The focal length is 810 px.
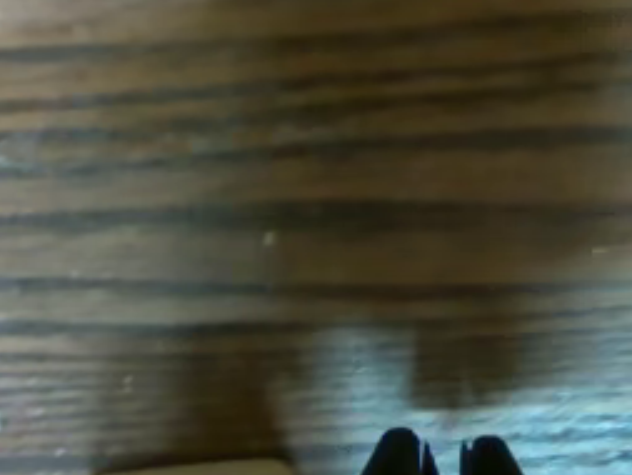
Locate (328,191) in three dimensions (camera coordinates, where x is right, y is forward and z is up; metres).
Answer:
(0.002, 0.102, 0.006)

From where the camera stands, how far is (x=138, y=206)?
0.353 feet

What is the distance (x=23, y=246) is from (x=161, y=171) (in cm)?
2.2

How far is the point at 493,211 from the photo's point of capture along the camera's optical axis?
98 mm

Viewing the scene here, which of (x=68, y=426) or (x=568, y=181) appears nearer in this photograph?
(x=568, y=181)

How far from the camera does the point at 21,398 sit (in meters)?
0.12

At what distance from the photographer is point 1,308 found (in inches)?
4.58

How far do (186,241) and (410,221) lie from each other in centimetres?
2.9

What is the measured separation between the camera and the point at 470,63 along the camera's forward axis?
9.3 cm

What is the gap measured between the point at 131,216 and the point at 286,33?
31 mm

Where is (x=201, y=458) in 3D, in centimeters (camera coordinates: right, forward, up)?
(-1.5, 11.8, -3.0)

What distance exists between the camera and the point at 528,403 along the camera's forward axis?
0.348 ft

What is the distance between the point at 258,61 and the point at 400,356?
0.04 m

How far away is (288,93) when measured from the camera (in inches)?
3.89

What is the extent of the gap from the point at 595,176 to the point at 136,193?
57mm

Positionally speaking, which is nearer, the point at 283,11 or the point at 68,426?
the point at 283,11

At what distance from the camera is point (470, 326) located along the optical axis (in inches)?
4.09

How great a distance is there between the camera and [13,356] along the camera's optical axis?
0.12 metres

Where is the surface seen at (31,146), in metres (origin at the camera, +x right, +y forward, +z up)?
(-0.035, 0.108, 0.012)

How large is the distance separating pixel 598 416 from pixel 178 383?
0.06 meters

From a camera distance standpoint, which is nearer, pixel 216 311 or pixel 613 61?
pixel 613 61
